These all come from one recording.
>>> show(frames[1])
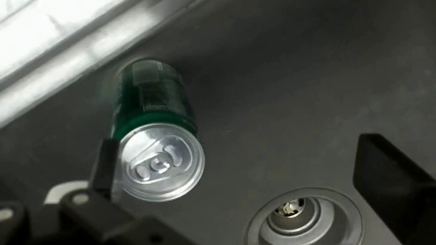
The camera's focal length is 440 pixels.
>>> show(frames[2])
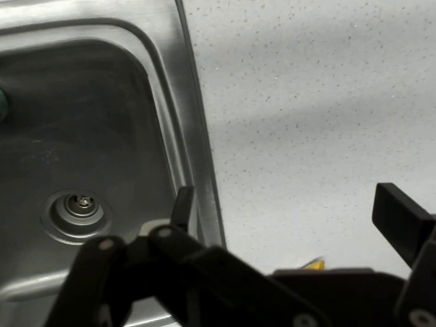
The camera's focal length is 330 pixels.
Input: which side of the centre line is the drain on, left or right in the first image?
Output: Right.
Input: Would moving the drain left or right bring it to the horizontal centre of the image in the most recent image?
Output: Right.
